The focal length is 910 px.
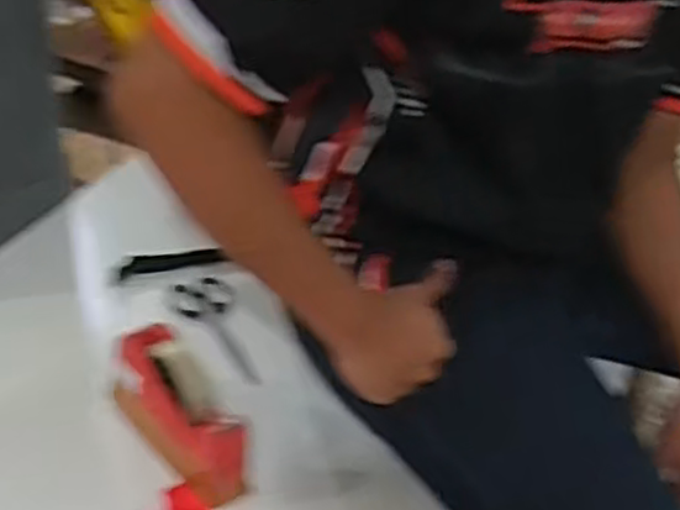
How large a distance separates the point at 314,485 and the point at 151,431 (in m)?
0.177

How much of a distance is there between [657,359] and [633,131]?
24.1 centimetres

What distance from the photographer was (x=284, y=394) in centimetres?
99.9

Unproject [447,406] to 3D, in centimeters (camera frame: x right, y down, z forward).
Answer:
(11.9, 17.4, 104.6)

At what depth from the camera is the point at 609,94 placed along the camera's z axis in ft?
3.063

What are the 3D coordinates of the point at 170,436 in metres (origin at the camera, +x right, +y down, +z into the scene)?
(-0.172, 0.185, 0.896)

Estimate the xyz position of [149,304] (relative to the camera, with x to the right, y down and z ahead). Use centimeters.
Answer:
(-24.5, 6.4, 113.9)

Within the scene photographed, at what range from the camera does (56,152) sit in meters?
1.227

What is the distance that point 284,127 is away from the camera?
0.966 meters

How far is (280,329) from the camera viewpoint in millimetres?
1113

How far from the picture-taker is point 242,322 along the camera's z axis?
3.689 ft

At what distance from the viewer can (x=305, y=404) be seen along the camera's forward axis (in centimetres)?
98.2

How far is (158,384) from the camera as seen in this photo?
0.899 metres

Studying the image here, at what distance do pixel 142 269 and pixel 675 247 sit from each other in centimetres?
63.1

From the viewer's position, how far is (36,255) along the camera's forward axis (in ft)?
3.771
